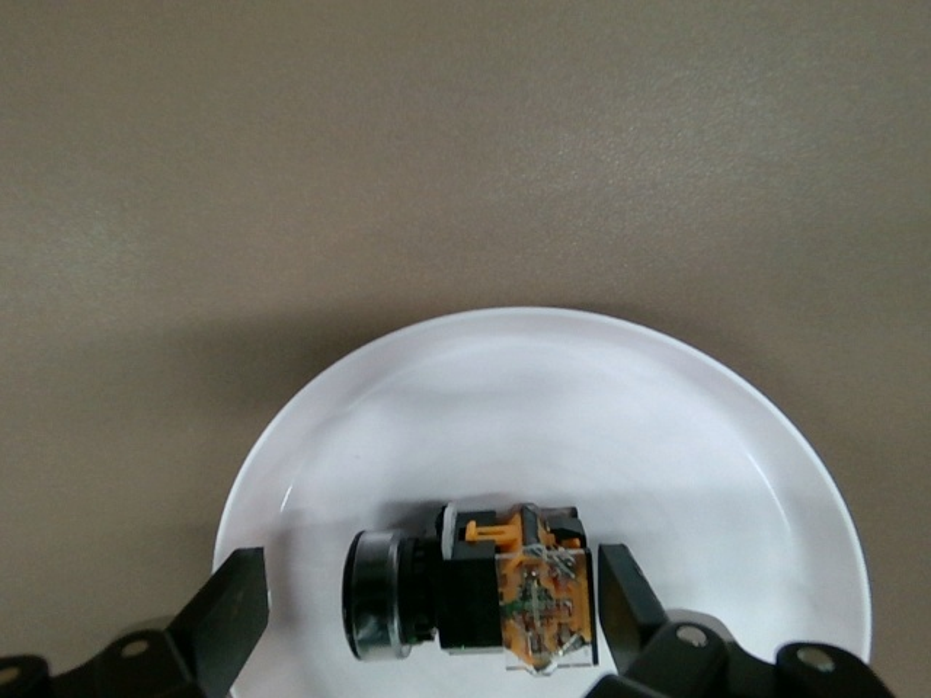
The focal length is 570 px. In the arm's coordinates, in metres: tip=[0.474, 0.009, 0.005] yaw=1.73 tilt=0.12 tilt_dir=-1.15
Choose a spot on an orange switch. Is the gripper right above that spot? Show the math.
Orange switch: at (472, 596)
Spot straight below the gripper: (431, 556)
Error right in the picture ≈ 0.013 m
Error up in the picture ≈ -0.003 m
Picture right, in the arm's axes = (cos(yaw), sin(yaw)) = (cos(1.73), sin(1.73)) = (-0.159, 0.987)
Picture up, in the arm's axes = (-sin(yaw), cos(yaw)) = (-0.987, -0.159)
Move = error right · picture right + error up · picture up = 0.013 · (-0.159, 0.987) + (-0.003) · (-0.987, -0.159) = (0.001, 0.013) m
Target = tip + move = (0.474, 0.009) + (0.001, 0.013) = (0.475, 0.022) m
Length of the move = √(0.001² + 0.013²) = 0.013 m
Lined up (within 0.02 m)? 0.013 < 0.02, so yes
